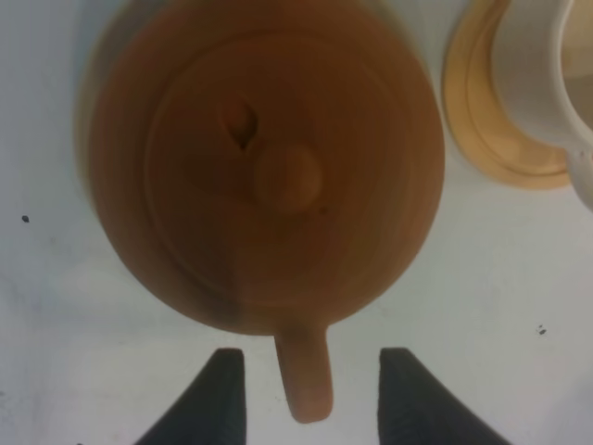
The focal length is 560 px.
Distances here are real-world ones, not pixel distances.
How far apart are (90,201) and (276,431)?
0.117 metres

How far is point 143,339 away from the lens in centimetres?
21.6

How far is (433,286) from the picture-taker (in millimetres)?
222

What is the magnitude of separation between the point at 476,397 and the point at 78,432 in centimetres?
16.1

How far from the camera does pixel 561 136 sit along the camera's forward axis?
0.616 ft

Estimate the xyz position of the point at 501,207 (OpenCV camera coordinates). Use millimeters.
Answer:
(79, -5, 217)

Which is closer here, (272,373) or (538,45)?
(538,45)

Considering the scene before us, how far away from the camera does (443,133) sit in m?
0.201

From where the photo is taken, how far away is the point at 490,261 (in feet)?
0.729

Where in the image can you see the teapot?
(269, 167)

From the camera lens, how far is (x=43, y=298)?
0.208m

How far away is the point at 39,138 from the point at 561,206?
0.631 ft

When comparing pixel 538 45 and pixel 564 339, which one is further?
pixel 564 339

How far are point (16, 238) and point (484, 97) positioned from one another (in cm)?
17.1

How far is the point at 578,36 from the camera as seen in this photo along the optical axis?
0.640 ft

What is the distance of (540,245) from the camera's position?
22.2cm

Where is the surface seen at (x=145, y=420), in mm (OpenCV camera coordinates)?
(-59, 79, 224)
